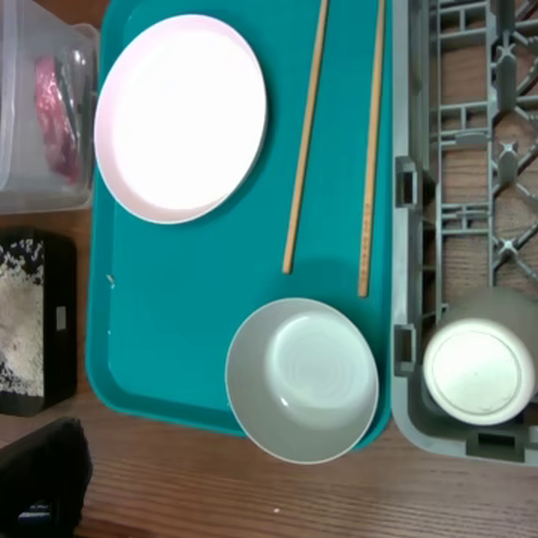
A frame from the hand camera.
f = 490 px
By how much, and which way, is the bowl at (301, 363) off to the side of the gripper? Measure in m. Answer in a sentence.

The lateral shift required before the jaws line up with the bowl at (301, 363) is 0.016 metres left.

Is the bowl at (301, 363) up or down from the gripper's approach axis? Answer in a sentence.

In gripper coordinates, the vertical direction toward the bowl at (301, 363) is down.

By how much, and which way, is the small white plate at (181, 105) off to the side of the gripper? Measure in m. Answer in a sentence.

The lateral shift required before the jaws line up with the small white plate at (181, 105) is 0.129 metres left.

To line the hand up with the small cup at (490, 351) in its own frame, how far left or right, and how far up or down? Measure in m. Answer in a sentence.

The in-plane displacement from the gripper axis to the small cup at (490, 351) amounts to 0.084 metres right and 0.067 metres down.

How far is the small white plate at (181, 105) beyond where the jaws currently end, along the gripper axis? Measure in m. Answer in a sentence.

Measured along the approach axis, the fingertips are short of the small white plate at (181, 105) by 0.393 metres.

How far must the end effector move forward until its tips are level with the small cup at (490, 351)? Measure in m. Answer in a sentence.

Depth-wise, along the approach, the small cup at (490, 351) lies in front of the fingers by 0.129 metres.

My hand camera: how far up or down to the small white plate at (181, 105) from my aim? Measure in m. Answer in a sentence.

On the wrist cam picture, the small white plate at (181, 105) is away from where the fingers aim, vertically, by 0.022 metres up.

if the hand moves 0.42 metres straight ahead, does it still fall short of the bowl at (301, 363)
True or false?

False.

